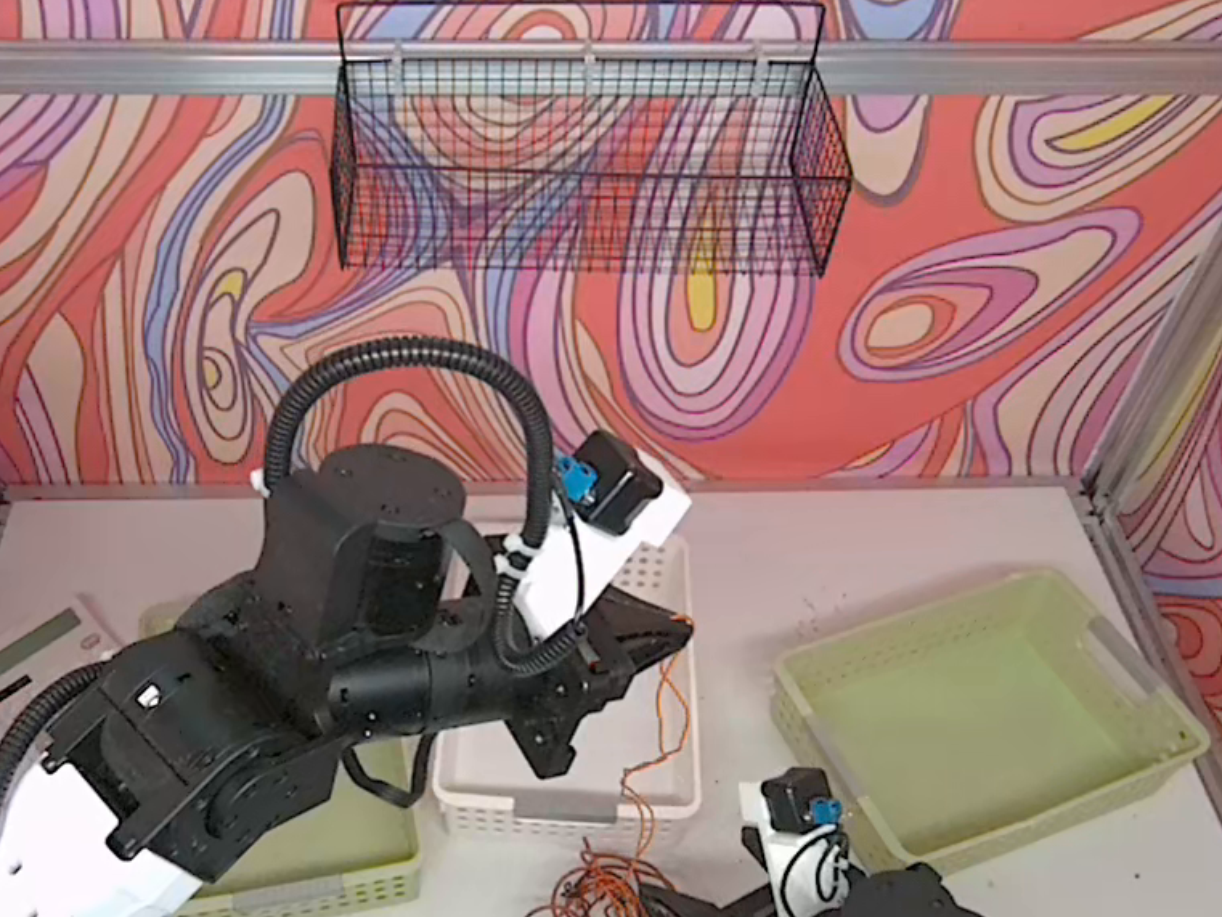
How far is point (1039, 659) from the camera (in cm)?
110.2
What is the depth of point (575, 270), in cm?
110.8
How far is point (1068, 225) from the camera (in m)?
1.07
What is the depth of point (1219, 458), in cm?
111.3
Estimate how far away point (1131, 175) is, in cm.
102.9
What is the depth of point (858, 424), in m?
1.23
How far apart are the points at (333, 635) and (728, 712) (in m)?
0.69
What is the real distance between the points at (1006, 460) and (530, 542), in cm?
98.3
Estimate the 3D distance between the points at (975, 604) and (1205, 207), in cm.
41.4
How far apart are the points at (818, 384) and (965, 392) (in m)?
0.16
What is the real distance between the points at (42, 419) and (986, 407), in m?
0.98
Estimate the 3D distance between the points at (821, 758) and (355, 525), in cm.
64.0
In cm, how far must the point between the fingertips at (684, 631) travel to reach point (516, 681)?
11.7
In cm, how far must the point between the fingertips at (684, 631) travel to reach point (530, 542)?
13.5
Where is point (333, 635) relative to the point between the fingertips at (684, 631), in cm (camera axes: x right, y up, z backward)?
-15.4, 0.2, 14.4
